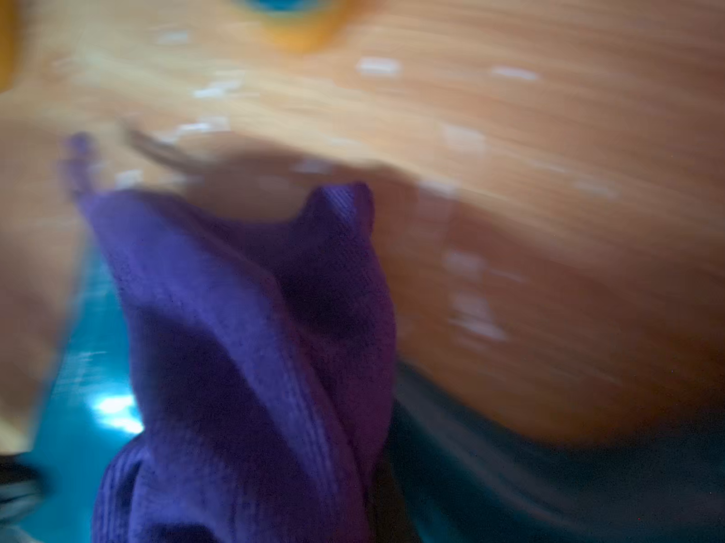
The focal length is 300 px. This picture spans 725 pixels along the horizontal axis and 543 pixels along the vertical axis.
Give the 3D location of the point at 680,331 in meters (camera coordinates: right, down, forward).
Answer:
(0.108, 0.019, 0.106)

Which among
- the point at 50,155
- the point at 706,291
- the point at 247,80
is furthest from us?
the point at 50,155

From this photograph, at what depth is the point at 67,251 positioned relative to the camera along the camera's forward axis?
6.67 inches

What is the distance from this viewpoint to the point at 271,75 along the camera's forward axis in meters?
0.13

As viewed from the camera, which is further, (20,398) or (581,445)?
(20,398)

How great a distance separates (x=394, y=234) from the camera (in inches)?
4.95

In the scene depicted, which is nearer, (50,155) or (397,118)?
(397,118)

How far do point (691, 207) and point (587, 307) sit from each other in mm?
43

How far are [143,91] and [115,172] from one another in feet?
0.14

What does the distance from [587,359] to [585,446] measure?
0.101 ft

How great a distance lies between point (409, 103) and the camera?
0.397ft

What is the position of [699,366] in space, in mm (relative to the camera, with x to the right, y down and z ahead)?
(113, 30, 106)

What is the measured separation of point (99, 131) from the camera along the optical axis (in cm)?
15.9

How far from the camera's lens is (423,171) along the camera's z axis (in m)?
0.12

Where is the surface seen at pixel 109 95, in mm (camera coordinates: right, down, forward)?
(-133, -87, 155)

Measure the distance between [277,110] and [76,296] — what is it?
0.502 ft

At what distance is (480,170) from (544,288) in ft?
0.16

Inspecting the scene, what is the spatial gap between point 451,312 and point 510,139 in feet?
0.21

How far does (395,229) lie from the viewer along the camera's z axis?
0.411 feet

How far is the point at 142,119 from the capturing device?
15.1 centimetres

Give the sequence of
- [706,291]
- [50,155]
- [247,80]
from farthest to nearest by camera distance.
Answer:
1. [50,155]
2. [247,80]
3. [706,291]

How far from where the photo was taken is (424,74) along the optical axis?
0.12 meters

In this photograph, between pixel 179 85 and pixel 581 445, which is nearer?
pixel 581 445
